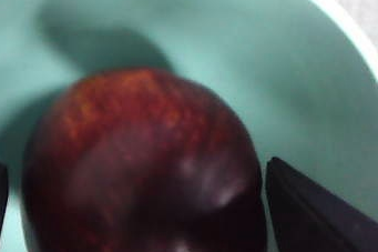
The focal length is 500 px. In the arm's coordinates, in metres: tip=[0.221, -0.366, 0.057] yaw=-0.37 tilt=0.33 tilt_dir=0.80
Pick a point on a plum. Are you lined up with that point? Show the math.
Plum: pixel (145, 194)
Where the gripper would land: (143, 174)
Error right in the image ≈ -0.003 m
Error up in the image ≈ 0.003 m
Image right, in the arm's axes = (cos(yaw), sin(yaw)) = (cos(-0.37), sin(-0.37)) = (0.932, -0.362)
Image up, in the arm's axes = (-sin(yaw), cos(yaw)) = (0.362, 0.932)
Move = error right × image right + error up × image up = -0.003 × (0.932, -0.362) + 0.003 × (0.362, 0.932) = (-0.002, 0.004) m
Target = tip + move = (0.221, -0.366) + (-0.002, 0.004) = (0.219, -0.362) m
Length of the move = √((-0.002)² + 0.004²) = 0.004 m
Lined up (within 0.02 m)? 0.004 < 0.02, so yes
